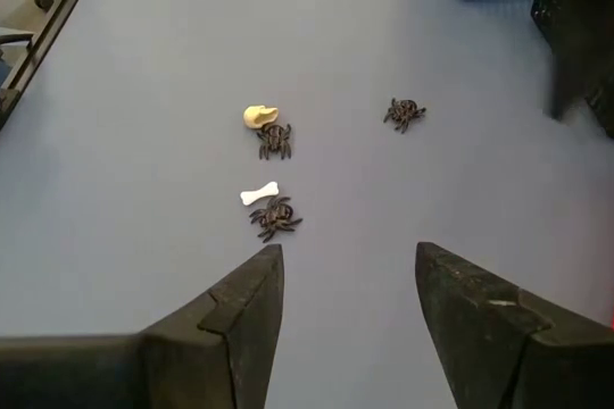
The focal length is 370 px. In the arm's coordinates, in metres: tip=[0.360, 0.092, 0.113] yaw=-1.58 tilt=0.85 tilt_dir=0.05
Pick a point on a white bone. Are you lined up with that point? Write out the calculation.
White bone: pixel (259, 193)
Going straight down, the gripper lands at: (345, 330)
Error right in the picture: about -0.054 m
Error up in the picture: about 0.087 m
Picture right, in the arm's axes = (cos(yaw), sin(yaw)) = (cos(-1.58), sin(-1.58)) = (-0.009, -1.000)
Picture up, in the arm's axes = (-sin(yaw), cos(yaw)) = (1.000, -0.009)
Move = error right * picture right + error up * picture up = -0.054 * (-0.009, -1.000) + 0.087 * (1.000, -0.009) = (0.087, 0.053) m
Target = tip + move = (0.360, 0.092) + (0.087, 0.053) = (0.447, 0.145) m
Length of the move = sqrt(0.087^2 + 0.053^2) = 0.102 m
Lined up (within 0.02 m)? 0.102 >= 0.02, so no
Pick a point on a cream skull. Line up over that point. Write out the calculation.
Cream skull: pixel (259, 114)
Going straight down, the gripper lands at: (345, 330)
Error right in the picture: about -0.055 m
Error up in the picture: about 0.143 m
Picture right, in the arm's axes = (cos(yaw), sin(yaw)) = (cos(-1.58), sin(-1.58)) = (-0.009, -1.000)
Picture up, in the arm's axes = (-sin(yaw), cos(yaw)) = (1.000, -0.009)
Move = error right * picture right + error up * picture up = -0.055 * (-0.009, -1.000) + 0.143 * (1.000, -0.009) = (0.143, 0.054) m
Target = tip + move = (0.360, 0.092) + (0.143, 0.054) = (0.503, 0.146) m
Length of the move = sqrt(0.143^2 + 0.054^2) = 0.153 m
Lined up before the move (within 0.02 m)? 0.153 >= 0.02, so no
